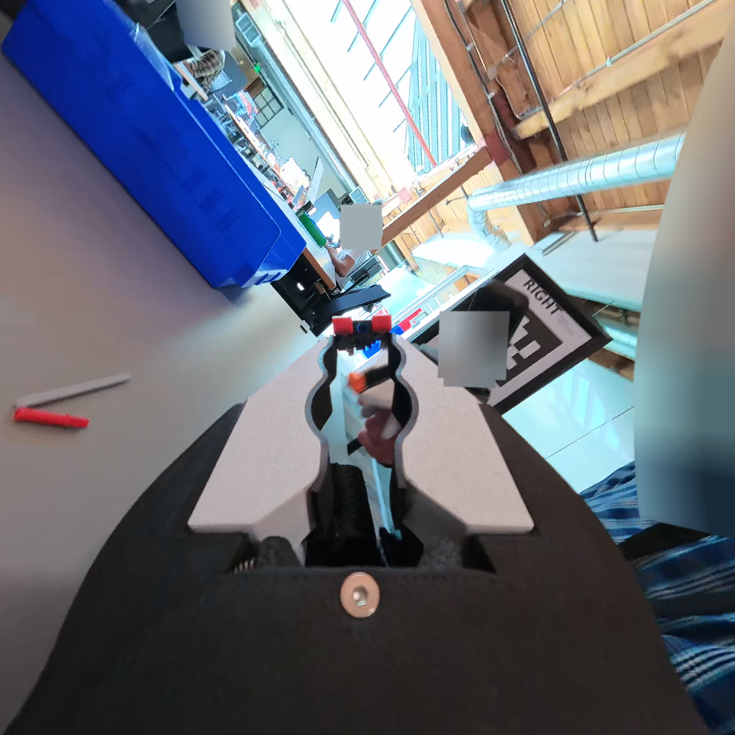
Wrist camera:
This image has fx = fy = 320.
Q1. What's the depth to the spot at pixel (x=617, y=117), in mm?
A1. 2869 mm

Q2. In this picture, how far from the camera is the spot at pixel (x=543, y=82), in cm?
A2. 327.3 cm

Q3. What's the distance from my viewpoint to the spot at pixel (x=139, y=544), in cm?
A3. 5.8 cm

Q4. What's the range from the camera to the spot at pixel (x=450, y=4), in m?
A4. 3.192 m

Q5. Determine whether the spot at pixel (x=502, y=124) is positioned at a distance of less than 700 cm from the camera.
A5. yes

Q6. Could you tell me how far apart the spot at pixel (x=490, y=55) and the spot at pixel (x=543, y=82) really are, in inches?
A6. 24.4 in

